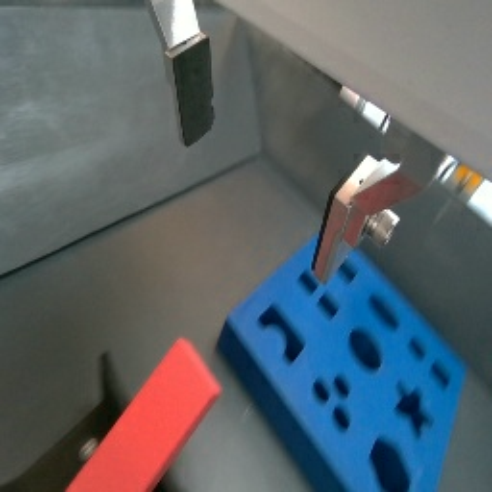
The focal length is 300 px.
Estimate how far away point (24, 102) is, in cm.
32.9
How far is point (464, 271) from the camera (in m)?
0.443
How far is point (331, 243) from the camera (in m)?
0.121
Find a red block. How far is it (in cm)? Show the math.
Position in the image: (162, 416)
Edges: (124, 414), (177, 452)
Apparent size = √((177 - 124)² + (452 - 414)²) = 65 px
Physical size ≈ 4.2 cm
Depth = focal length × physical size / apparent size = 300 × 4.2 / 65 = 19.4 cm
